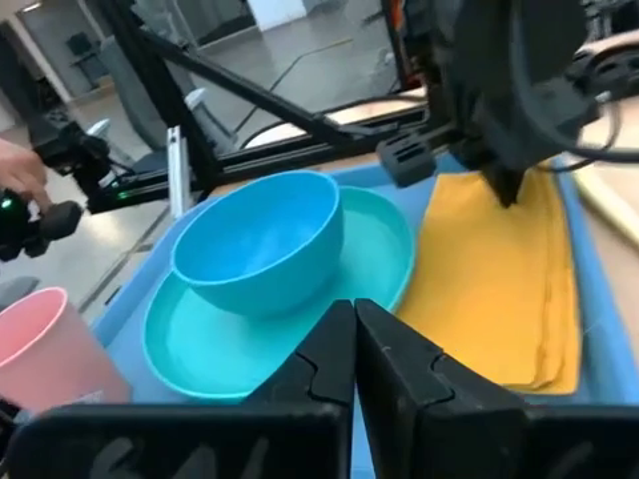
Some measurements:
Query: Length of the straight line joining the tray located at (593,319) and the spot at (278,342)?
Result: 21.4 centimeters
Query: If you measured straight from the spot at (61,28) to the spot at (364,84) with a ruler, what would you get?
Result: Just about 336.8 centimeters.
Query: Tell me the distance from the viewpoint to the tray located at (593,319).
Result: About 25.5 centimeters.
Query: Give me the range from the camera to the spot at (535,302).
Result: It's roughly 28.3 centimeters from the lens.
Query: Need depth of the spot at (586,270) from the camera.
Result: About 28.0 centimeters.
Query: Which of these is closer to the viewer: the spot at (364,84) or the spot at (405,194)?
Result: It's the spot at (405,194).
